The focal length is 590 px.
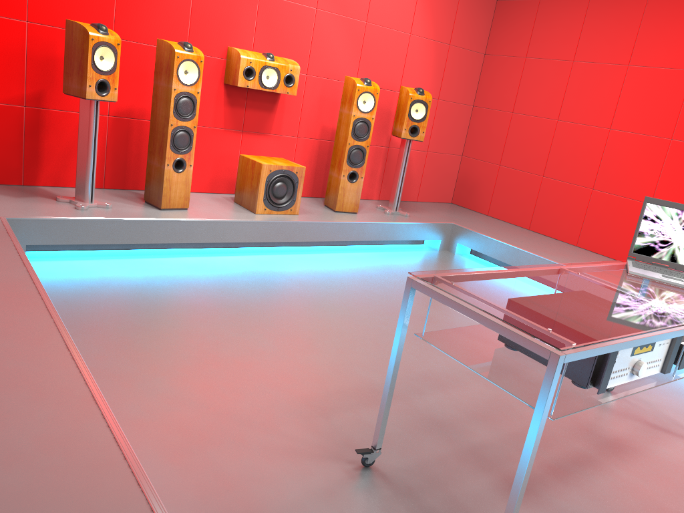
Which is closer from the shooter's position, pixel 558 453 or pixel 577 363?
pixel 577 363

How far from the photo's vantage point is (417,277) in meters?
1.78

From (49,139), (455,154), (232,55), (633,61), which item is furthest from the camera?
(455,154)

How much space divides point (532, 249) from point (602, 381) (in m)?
3.11

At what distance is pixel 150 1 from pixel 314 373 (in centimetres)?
281

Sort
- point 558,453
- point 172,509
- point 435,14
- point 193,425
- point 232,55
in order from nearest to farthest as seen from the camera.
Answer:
point 172,509
point 193,425
point 558,453
point 232,55
point 435,14

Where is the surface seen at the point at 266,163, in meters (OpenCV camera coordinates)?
(-0.53, -0.65, 4.12)

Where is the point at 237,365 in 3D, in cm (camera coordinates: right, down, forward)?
(-44, 46, 251)

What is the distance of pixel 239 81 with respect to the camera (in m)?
4.19

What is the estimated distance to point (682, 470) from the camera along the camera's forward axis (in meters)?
2.31

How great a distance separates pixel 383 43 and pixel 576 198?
2115mm

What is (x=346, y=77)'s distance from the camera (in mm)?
4604

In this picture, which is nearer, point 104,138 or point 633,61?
point 104,138

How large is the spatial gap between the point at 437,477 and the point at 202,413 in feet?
2.78

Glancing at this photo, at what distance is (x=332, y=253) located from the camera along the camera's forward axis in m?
4.47

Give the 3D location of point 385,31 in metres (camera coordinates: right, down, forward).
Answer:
(0.37, -1.92, 5.04)

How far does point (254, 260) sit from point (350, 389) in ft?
5.53

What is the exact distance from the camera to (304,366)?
8.56 ft

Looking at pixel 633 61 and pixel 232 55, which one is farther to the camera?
pixel 633 61

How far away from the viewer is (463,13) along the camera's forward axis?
5483 mm

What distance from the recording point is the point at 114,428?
5.03 feet

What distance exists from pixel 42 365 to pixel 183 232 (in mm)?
1986

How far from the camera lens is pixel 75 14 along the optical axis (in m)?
3.68
